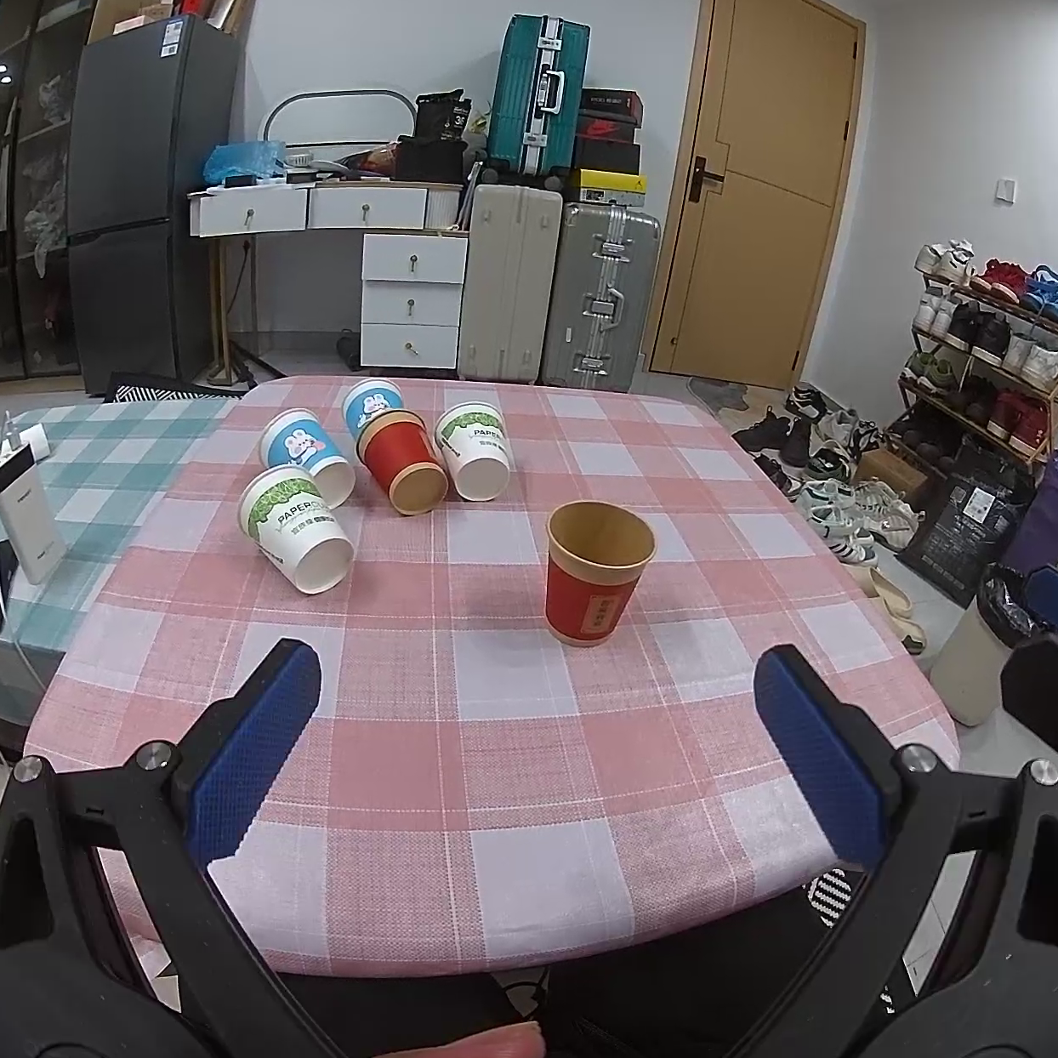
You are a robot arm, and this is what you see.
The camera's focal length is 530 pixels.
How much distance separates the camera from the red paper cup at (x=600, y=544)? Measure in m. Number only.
0.379
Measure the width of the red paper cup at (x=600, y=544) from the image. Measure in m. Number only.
0.059
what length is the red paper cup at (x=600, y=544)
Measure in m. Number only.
0.100
